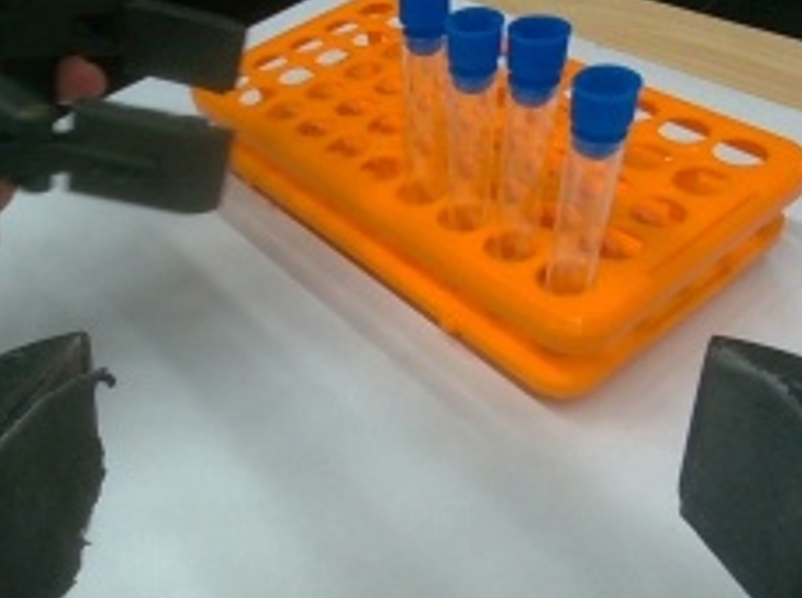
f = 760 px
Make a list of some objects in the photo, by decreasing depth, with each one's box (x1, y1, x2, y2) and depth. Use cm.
blue-capped test tube: [445, 7, 504, 231]; 20.6 cm
blue-capped test tube: [490, 14, 571, 259]; 19.4 cm
blue-capped test tube: [546, 63, 641, 294]; 18.2 cm

